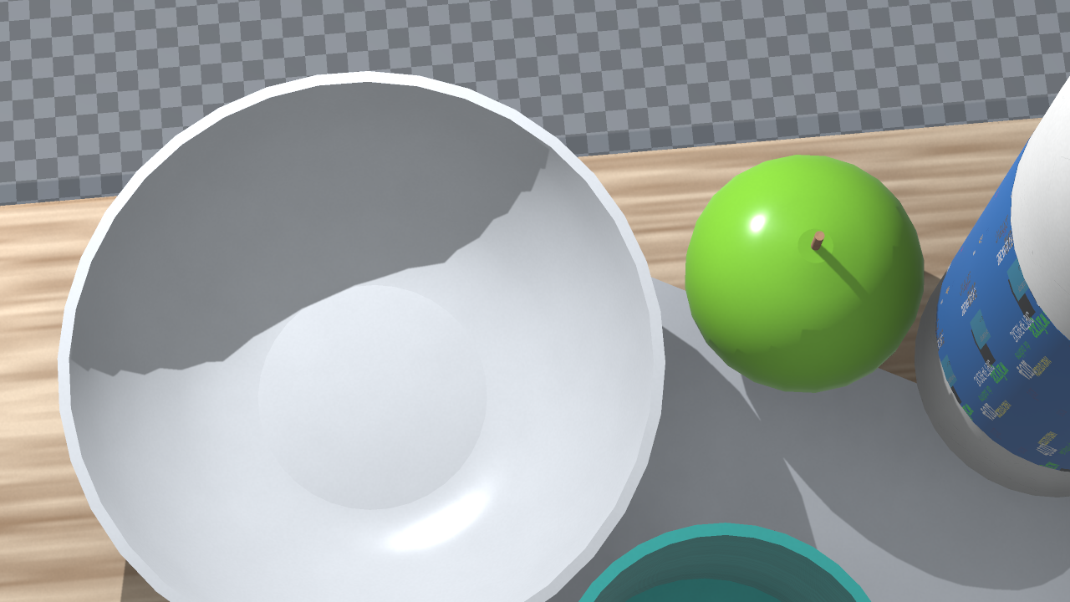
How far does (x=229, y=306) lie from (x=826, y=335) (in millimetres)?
167

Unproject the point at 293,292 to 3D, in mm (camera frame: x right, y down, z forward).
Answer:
(-67, -2, 718)

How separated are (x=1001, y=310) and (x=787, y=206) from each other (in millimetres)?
88

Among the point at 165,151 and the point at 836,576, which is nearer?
the point at 836,576

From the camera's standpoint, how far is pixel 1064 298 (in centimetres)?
54.9

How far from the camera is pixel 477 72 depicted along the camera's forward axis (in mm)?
1693

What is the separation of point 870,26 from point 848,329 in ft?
3.48

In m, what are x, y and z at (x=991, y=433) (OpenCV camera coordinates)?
(0.118, 0.034, 0.668)

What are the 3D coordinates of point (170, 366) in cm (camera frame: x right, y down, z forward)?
(-9.9, 1.8, 70.2)

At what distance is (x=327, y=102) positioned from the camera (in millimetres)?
690

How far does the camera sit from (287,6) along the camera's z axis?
1.70 meters

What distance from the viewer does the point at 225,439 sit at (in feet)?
2.32

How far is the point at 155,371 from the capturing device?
69.8 centimetres

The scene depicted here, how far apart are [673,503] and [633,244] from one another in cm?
8.0

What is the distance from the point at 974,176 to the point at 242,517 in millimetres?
228

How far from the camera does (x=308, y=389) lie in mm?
712

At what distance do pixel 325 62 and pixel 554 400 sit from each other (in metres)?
1.02

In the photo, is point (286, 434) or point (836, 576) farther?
point (286, 434)

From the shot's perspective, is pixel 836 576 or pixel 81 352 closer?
pixel 836 576

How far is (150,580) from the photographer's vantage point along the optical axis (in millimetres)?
652

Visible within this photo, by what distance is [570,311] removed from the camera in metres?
0.70
